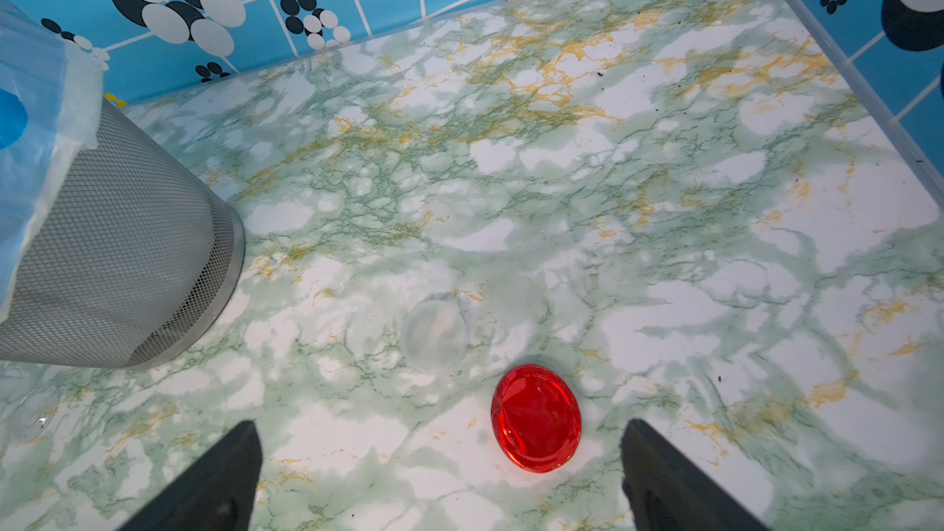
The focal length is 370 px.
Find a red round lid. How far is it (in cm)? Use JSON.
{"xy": [534, 404], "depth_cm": 26.4}
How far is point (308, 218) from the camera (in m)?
0.400
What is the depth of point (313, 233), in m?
0.389
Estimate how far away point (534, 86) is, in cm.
41.3
